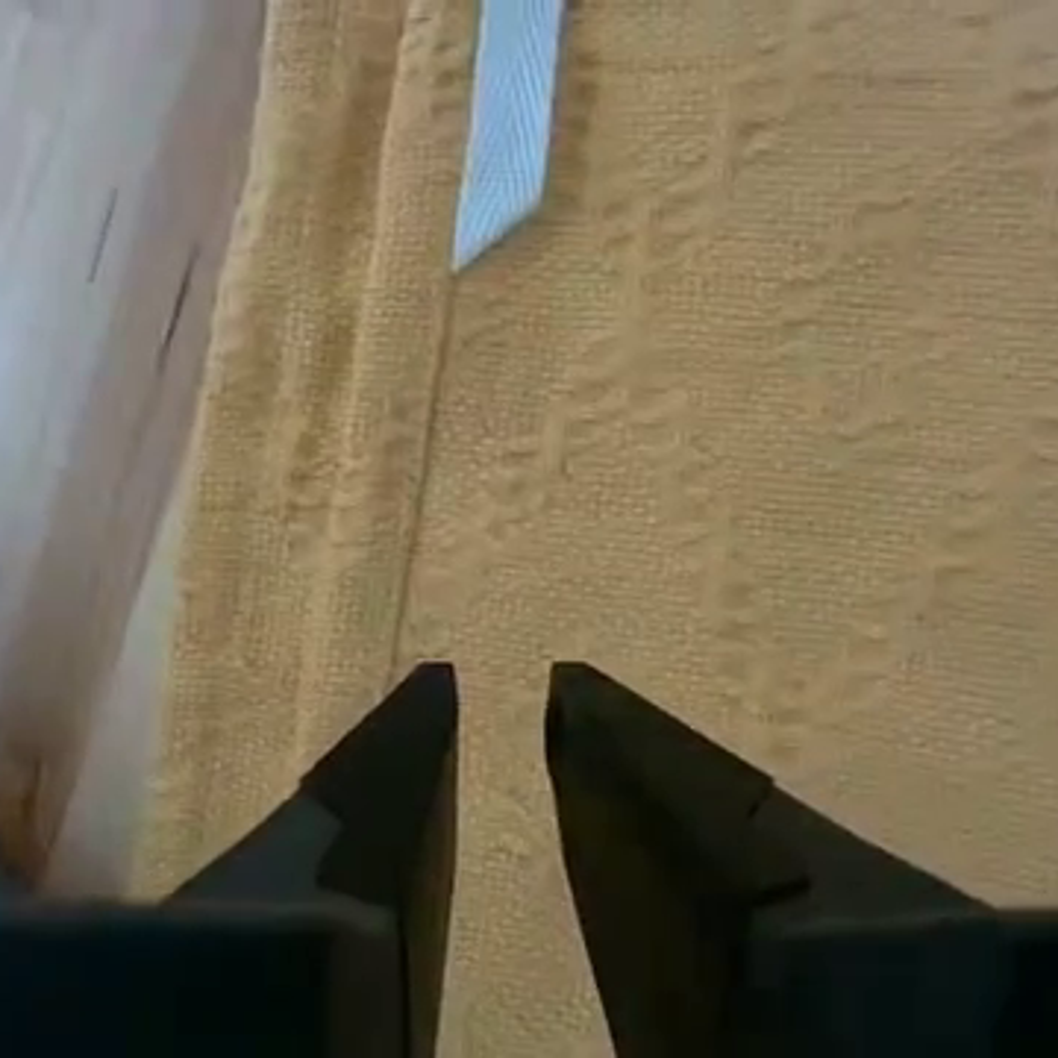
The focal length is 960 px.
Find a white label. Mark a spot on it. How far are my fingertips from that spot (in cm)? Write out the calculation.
Where the fingertips would meet: at (504, 704), depth ≈ 11.0 cm
White label: at (504, 124), depth ≈ 16.3 cm
Forward = object depth − fingertip depth = 16.3 − 11.0 = 5.3 cm
Right of the fingertips ≈ 0.5 cm
Down from the fingertips ≈ -9.0 cm
Total distance = √(forward² + right² + down²) = √(5.3² + 0.5² + (-9.0)²) = 10.5 cm
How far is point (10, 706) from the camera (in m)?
0.179
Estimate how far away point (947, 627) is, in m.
0.146
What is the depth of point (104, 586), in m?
0.176
